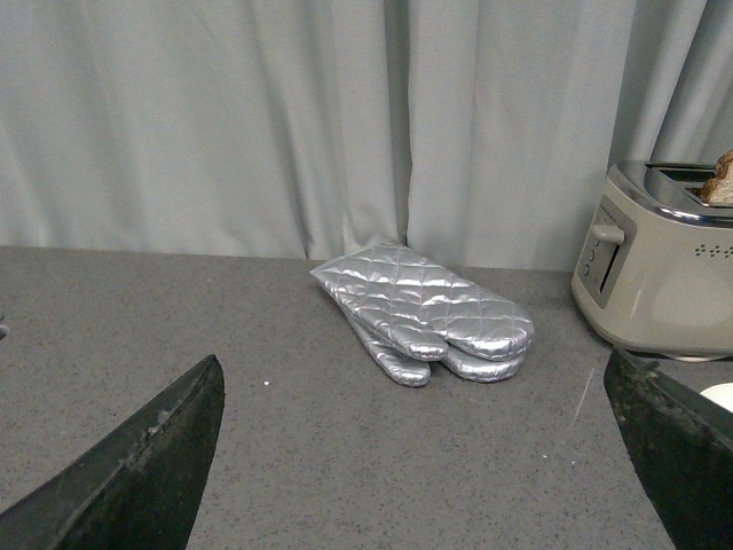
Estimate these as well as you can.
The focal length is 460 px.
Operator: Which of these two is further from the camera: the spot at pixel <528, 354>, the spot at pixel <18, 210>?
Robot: That's the spot at pixel <18, 210>.
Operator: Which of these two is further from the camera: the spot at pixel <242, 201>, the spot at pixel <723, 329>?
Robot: That's the spot at pixel <242, 201>.
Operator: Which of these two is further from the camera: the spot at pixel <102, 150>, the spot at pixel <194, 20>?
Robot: That's the spot at pixel <102, 150>.
